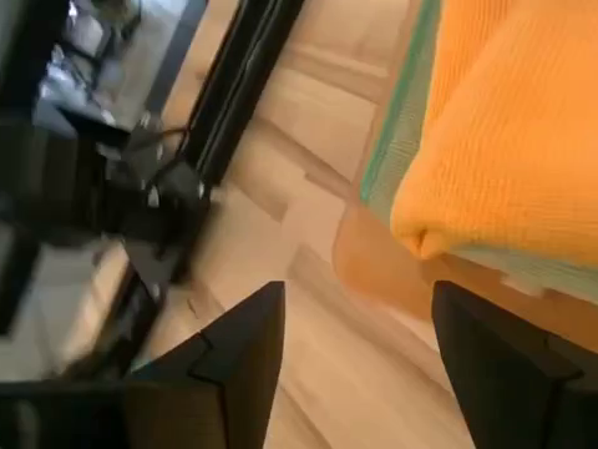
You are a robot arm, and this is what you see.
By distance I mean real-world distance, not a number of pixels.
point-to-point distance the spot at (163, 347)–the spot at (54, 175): 201 mm
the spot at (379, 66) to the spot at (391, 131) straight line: 53 mm
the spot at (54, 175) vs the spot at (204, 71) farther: The spot at (204, 71)
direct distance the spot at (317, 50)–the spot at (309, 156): 91 mm
